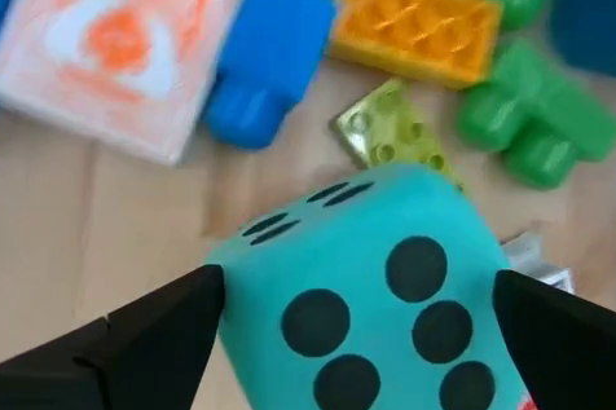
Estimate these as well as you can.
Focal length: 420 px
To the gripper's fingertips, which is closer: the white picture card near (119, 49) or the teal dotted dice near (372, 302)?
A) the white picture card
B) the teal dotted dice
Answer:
B
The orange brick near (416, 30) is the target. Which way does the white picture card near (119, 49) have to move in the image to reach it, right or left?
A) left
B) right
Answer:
B
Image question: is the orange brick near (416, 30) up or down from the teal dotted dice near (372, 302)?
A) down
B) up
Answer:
B
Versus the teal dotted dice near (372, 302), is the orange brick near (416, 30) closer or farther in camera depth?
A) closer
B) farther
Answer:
B
